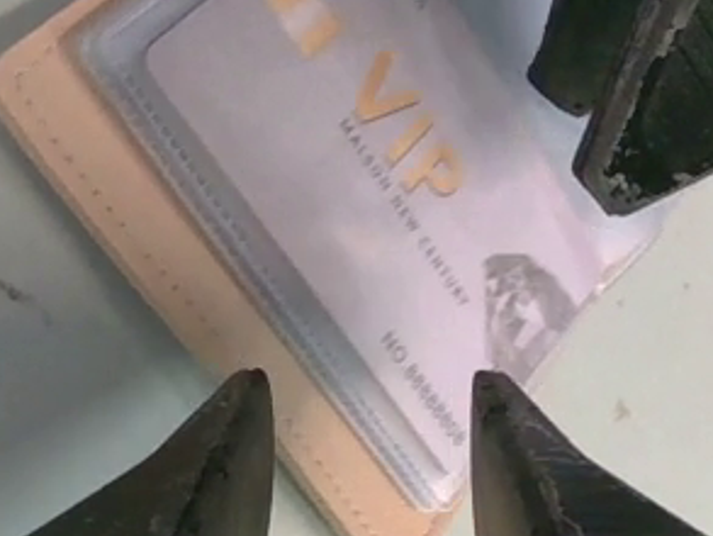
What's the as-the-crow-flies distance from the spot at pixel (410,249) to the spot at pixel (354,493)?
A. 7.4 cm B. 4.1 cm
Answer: B
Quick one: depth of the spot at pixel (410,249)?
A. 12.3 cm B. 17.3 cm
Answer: B
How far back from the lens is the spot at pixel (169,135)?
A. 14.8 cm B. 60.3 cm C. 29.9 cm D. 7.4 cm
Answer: A
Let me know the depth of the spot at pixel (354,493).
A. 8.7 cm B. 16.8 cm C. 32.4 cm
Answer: B
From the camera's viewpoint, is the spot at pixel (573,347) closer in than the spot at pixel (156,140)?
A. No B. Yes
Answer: A
